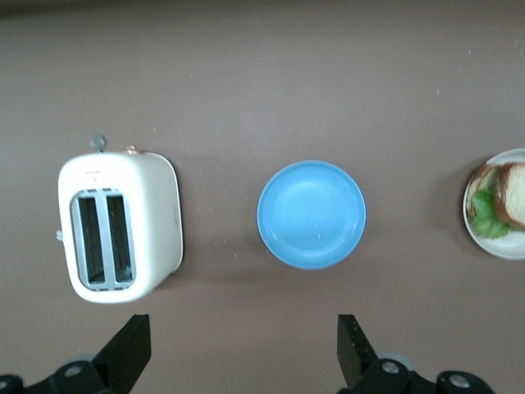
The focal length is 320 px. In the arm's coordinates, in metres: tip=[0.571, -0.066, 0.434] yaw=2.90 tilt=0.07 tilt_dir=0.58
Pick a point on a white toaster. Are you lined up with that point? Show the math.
White toaster: at (119, 203)
Going straight down, the gripper lands at: (270, 201)
Offset right in the picture ≈ -0.225 m
Offset up in the picture ≈ 0.019 m
Picture right, in the arm's axes = (cos(yaw), sin(yaw)) = (cos(2.90), sin(2.90)) = (-0.971, 0.239)
Picture up, in the arm's axes = (-sin(yaw), cos(yaw)) = (-0.239, -0.971)
Move = offset right * picture right + offset up * picture up = -0.225 * (-0.971, 0.239) + 0.019 * (-0.239, -0.971) = (0.214, -0.072) m
New position = tip + move = (0.571, -0.066) + (0.214, -0.072) = (0.785, -0.138) m
Length of the move = sqrt(0.214^2 + (-0.072)^2) = 0.226 m
Lined up (within 0.02 m)? 0.226 >= 0.02, so no
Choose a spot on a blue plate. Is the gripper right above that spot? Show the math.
Blue plate: at (310, 209)
Going straight down, the gripper lands at: (270, 201)
Offset right in the picture ≈ 0.075 m
Offset up in the picture ≈ -0.017 m
Picture right, in the arm's axes = (cos(yaw), sin(yaw)) = (cos(2.90), sin(2.90)) = (-0.971, 0.239)
Picture up, in the arm's axes = (-sin(yaw), cos(yaw)) = (-0.239, -0.971)
Move = offset right * picture right + offset up * picture up = 0.075 * (-0.971, 0.239) + (-0.017) * (-0.239, -0.971) = (-0.069, 0.034) m
New position = tip + move = (0.571, -0.066) + (-0.069, 0.034) = (0.502, -0.032) m
Length of the move = sqrt((-0.069)^2 + 0.034^2) = 0.077 m
Lined up (within 0.02 m)? 0.077 >= 0.02, so no
